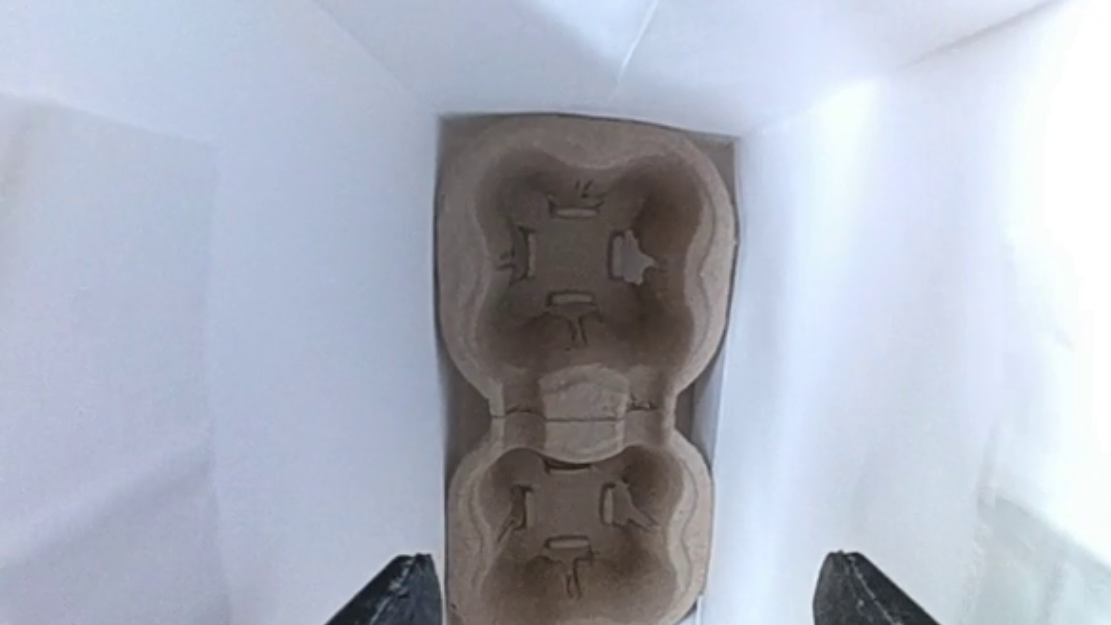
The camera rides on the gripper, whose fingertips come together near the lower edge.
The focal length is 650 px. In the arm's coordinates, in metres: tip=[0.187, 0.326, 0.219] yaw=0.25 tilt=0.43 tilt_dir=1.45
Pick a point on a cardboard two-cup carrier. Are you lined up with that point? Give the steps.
Cardboard two-cup carrier: at (582, 388)
Going straight down, the gripper lands at: (562, 398)
Error right in the image ≈ 0.008 m
Error up in the image ≈ 0.003 m
Image right, in the arm's axes = (cos(yaw), sin(yaw)) = (cos(0.25), sin(0.25)) = (0.969, 0.247)
Image up, in the arm's axes = (-sin(yaw), cos(yaw)) = (-0.247, 0.969)
Move = error right * image right + error up * image up = 0.008 * (0.969, 0.247) + 0.003 * (-0.247, 0.969) = (0.007, 0.005) m
Target = tip + move = (0.187, 0.326) + (0.007, 0.005) = (0.194, 0.331) m
Distance to move = sqrt(0.007^2 + 0.005^2) = 0.009 m
Lined up (within 0.02 m)? 0.009 < 0.02, so yes
